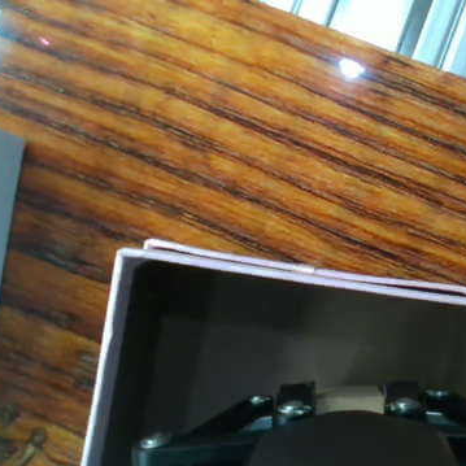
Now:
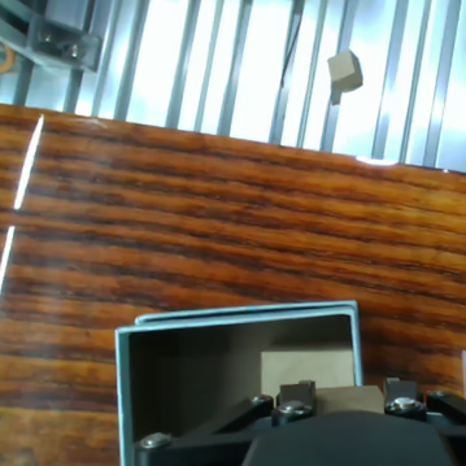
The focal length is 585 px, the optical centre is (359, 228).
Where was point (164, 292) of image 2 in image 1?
out of view
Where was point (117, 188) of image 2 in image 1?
out of view
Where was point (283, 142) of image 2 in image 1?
out of view
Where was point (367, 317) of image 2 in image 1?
[37, 168]
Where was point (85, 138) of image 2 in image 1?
out of view
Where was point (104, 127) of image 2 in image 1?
out of view
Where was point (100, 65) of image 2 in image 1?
out of view
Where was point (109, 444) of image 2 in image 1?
out of view
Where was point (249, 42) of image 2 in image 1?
out of view
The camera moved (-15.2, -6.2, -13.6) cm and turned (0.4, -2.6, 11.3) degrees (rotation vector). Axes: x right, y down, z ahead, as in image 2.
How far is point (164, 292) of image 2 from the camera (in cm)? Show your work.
Match in image 1: out of view, so can't triangulate
Estimated depth ≈ 43.5 cm
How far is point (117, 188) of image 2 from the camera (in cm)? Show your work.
Match in image 1: out of view, so can't triangulate
Estimated depth ≈ 44.3 cm
